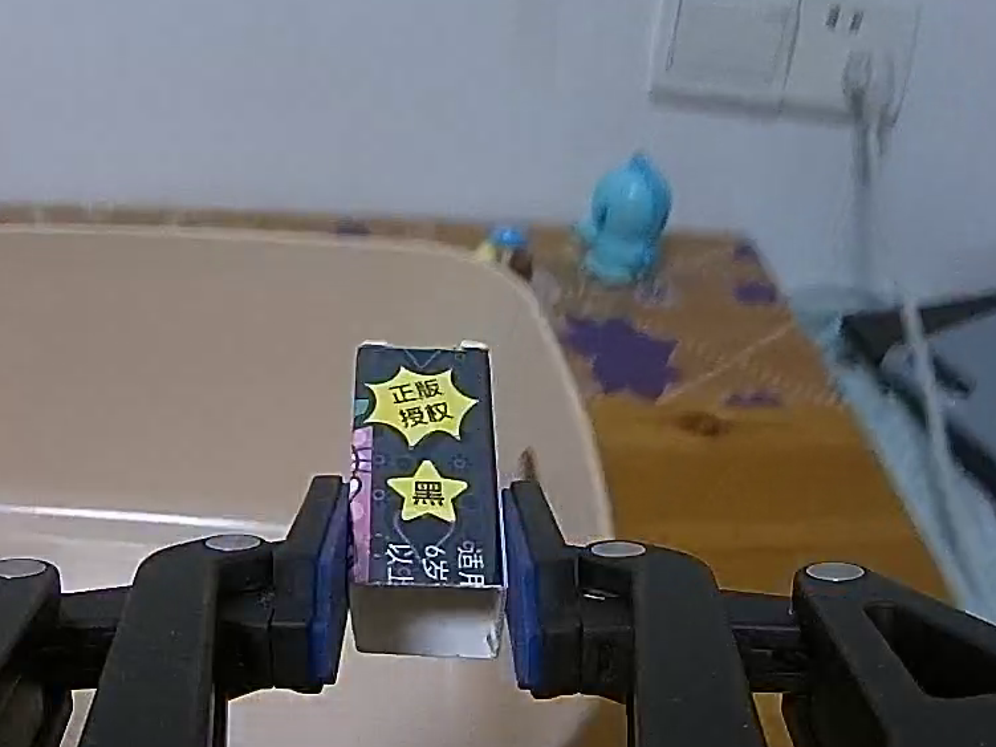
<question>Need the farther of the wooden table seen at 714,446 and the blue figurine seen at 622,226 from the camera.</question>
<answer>blue figurine</answer>
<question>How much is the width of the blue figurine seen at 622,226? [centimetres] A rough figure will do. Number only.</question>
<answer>4</answer>
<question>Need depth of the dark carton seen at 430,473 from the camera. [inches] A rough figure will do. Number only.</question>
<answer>5</answer>
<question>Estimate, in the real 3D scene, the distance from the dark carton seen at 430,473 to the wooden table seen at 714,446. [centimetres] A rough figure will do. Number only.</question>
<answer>32</answer>
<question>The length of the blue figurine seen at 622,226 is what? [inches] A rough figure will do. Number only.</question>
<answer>3</answer>
